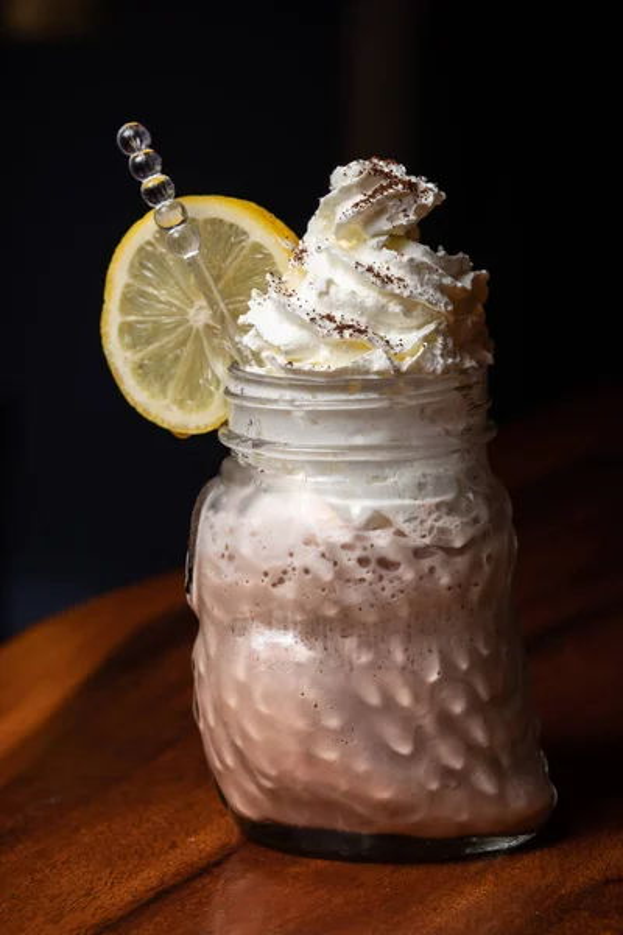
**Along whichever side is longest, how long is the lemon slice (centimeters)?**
6.6

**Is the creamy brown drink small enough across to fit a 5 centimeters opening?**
no

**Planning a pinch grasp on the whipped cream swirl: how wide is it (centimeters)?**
6.2

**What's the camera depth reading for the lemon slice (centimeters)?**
66.5

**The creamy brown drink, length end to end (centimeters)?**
18.0

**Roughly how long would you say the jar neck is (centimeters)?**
6.6

